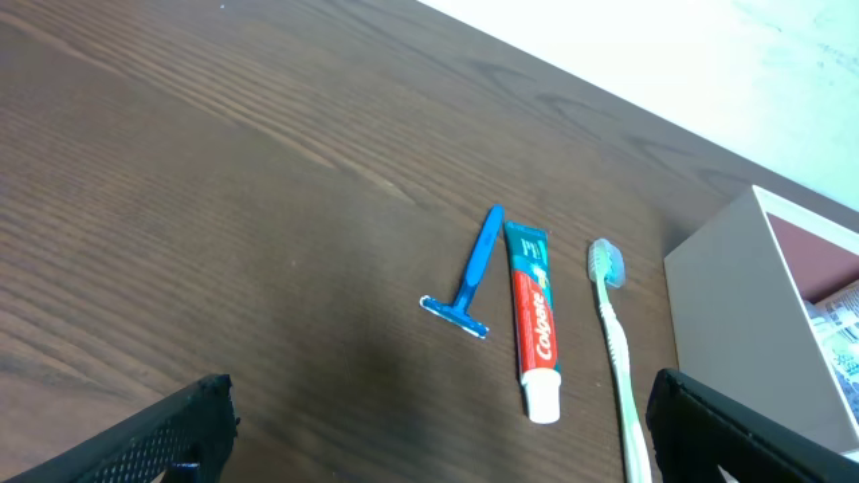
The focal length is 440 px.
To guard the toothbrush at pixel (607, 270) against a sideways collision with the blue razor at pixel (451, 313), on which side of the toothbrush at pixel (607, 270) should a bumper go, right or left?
Left.
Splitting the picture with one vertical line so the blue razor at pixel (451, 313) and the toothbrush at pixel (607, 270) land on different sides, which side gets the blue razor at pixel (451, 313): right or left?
Left.
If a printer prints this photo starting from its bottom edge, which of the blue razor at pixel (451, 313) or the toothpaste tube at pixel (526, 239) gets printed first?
The blue razor.
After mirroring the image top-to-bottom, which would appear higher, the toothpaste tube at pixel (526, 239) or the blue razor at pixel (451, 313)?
The blue razor.
